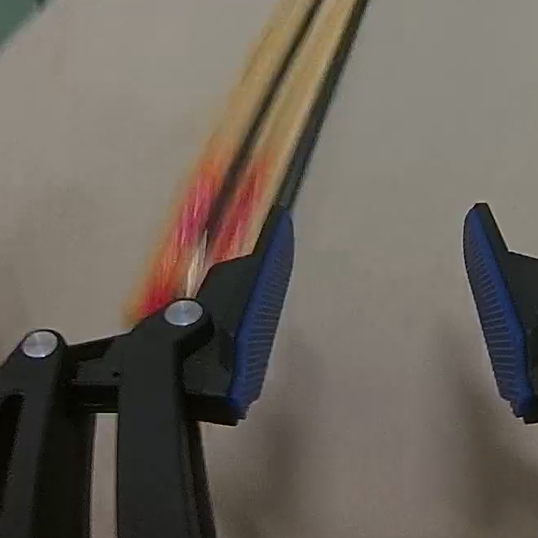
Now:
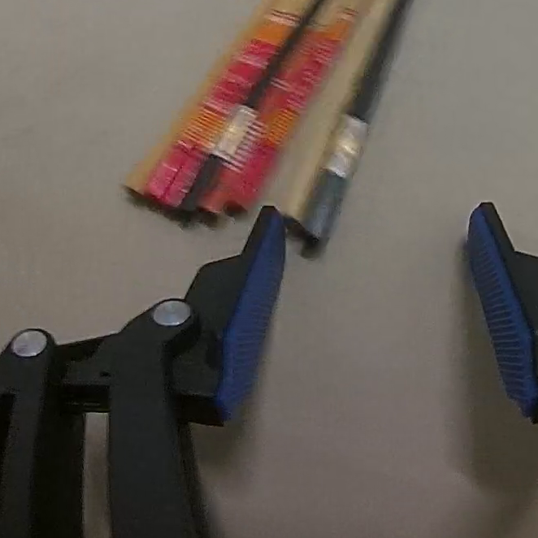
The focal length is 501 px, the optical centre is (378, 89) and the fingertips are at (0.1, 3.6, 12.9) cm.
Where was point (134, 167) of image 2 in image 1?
[136, 275]
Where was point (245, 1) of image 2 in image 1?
[205, 112]
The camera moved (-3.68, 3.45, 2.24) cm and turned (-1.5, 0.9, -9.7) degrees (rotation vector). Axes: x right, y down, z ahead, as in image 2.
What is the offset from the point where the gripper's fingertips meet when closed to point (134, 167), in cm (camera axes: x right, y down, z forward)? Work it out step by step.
Match in image 1: (136, 275)
Lens distortion: too large to triangulate
Depth ~ 14.7 cm
Right of the camera ~ -7.9 cm
Down from the camera ~ 2.5 cm
Offset = (right, down, depth) - fingertips = (-7.9, 2.5, 14.7) - (0.1, 3.6, 12.9) = (-8.0, -1.1, 1.8) cm
Between the fingers? no
